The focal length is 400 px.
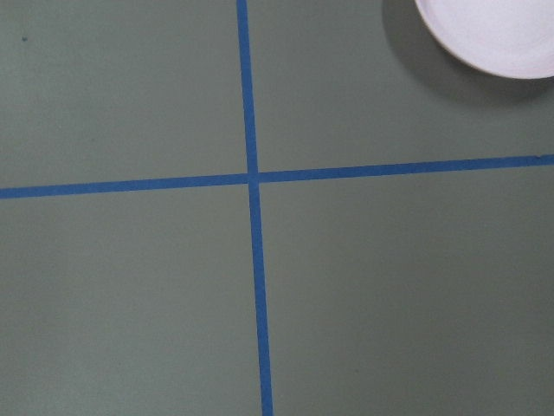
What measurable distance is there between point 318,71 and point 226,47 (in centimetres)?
8.6

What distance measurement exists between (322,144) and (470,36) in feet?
0.527

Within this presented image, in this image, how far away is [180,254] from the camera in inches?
14.15

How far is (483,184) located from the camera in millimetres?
358

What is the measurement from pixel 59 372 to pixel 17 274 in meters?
0.095

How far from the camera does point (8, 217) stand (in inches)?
14.21

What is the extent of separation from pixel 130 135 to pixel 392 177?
0.238 metres

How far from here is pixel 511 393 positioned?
0.354 metres

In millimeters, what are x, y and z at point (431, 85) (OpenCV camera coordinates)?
(138, -111, 360)

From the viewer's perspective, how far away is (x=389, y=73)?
0.360 m

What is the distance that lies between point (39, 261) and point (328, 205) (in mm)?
264

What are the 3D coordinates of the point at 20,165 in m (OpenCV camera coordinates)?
(-0.232, -0.040, 0.362)

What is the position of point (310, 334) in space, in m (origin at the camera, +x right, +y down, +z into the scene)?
(0.030, 0.111, 0.357)

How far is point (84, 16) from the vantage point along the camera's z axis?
364mm

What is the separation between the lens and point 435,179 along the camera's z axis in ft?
1.176

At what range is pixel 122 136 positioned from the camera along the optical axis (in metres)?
0.362

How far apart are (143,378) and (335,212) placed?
8.90 inches

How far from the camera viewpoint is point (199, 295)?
1.176 ft
